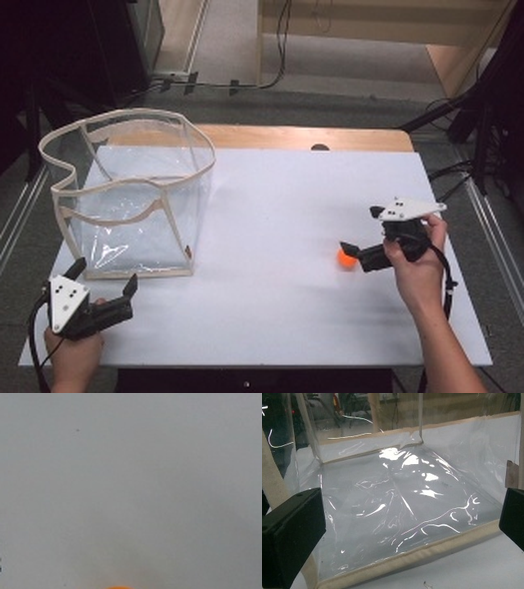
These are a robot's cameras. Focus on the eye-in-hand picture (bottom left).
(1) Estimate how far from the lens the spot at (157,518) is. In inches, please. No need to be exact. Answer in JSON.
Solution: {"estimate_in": 9}
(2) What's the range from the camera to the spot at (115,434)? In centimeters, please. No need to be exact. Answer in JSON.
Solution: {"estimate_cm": 28}
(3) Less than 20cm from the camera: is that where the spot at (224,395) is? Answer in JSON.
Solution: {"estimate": false}
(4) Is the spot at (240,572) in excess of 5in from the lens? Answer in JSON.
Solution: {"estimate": true}
